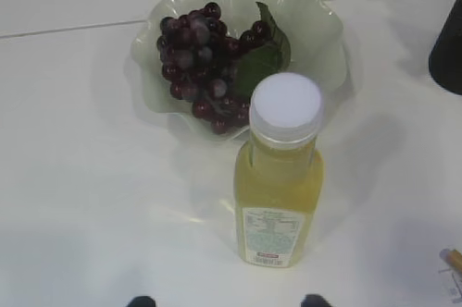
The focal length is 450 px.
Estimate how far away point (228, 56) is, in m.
0.470
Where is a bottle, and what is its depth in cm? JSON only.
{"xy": [279, 166], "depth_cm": 27.6}
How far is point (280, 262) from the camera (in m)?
0.398
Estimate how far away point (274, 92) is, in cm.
25.2
